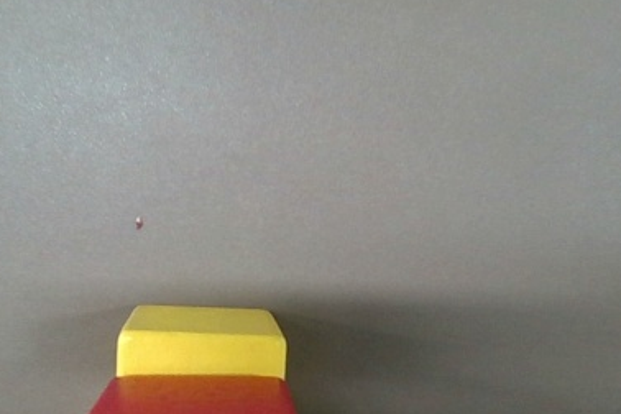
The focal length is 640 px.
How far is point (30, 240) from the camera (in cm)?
22.0
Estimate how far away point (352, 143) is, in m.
0.218
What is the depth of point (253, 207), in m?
0.220
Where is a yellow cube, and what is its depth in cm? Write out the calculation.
Location: (201, 344)
Endpoints: (117, 340), (287, 344)
Apparent size = √((287 − 117)² + (344 − 340)²) = 170 px
Physical size ≈ 4.8 cm
Depth = focal length × physical size ÷ apparent size = 640 × 4.8 ÷ 170 = 18.1 cm
